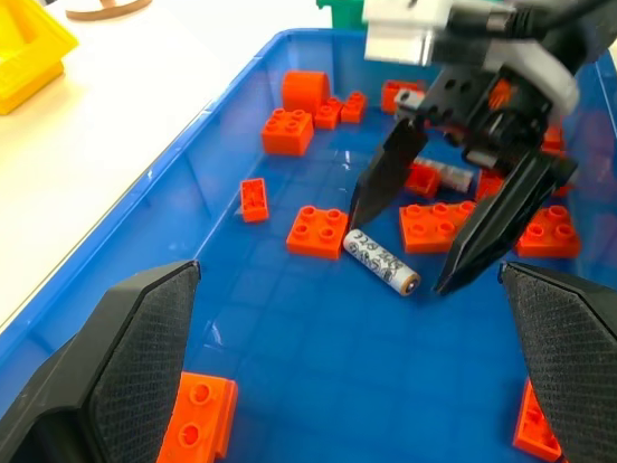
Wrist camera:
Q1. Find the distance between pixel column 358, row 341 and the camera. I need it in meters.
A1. It's about 0.210 meters away.

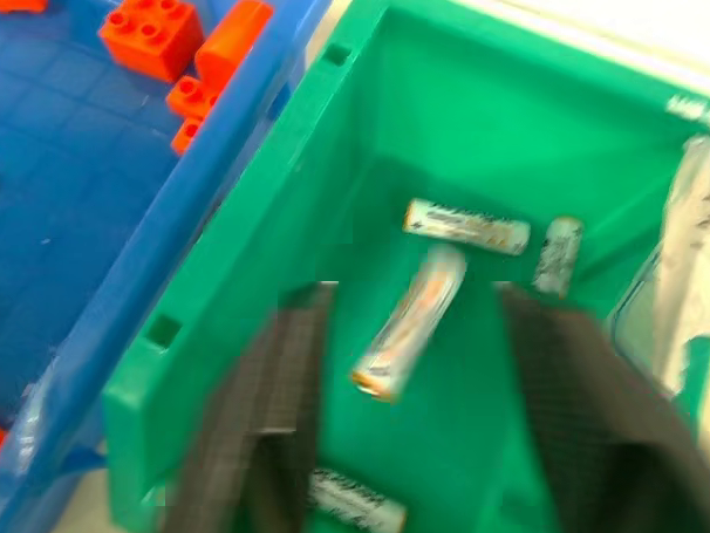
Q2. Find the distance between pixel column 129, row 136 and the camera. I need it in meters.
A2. It's about 0.223 meters away.

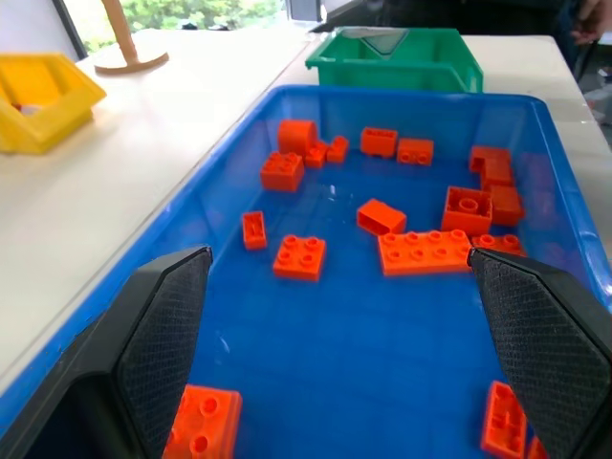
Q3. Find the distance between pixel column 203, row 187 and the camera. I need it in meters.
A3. It's about 0.249 meters away.

